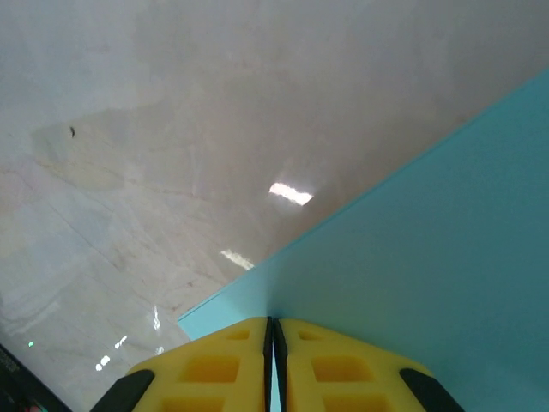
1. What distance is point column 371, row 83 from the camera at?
Roughly 5.4 cm.
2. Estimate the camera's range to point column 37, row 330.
Roughly 22.5 cm.
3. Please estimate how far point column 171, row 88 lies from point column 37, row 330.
Roughly 22.9 cm.
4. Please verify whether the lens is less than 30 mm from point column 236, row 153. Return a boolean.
False
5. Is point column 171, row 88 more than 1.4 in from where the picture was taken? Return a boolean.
True
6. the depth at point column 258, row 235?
Roughly 8.2 cm.
